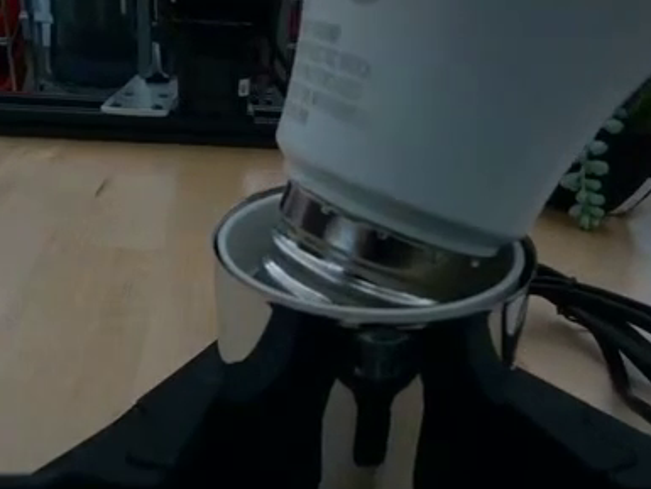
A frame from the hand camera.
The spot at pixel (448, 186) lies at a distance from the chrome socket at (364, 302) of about 19 millimeters.
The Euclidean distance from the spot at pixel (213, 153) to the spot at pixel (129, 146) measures 73 millimeters.
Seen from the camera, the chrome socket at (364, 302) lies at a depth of 75 millimeters.
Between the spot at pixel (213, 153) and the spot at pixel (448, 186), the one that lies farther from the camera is the spot at pixel (213, 153).
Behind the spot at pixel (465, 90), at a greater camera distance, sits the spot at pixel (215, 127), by 380 millimeters.
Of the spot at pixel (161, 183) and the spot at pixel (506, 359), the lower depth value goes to the spot at pixel (506, 359).
